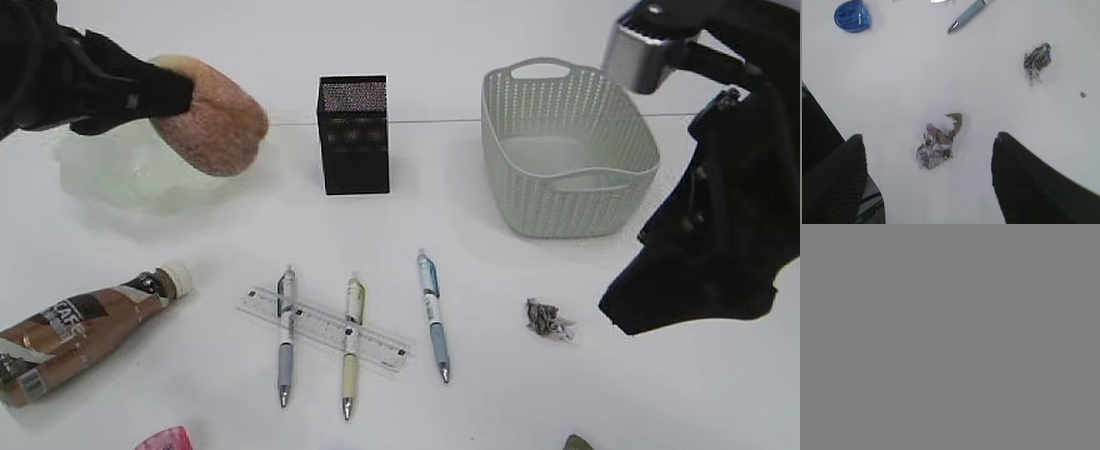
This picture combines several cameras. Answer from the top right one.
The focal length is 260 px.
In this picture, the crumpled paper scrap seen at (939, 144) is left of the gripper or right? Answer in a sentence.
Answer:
To grasp the crumpled paper scrap seen at (939, 144), the jaws have to slide right.
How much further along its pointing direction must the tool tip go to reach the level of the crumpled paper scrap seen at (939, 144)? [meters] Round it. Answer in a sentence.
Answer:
Along where the gripper points, the separation between its tips and the crumpled paper scrap seen at (939, 144) is 0.14 meters.
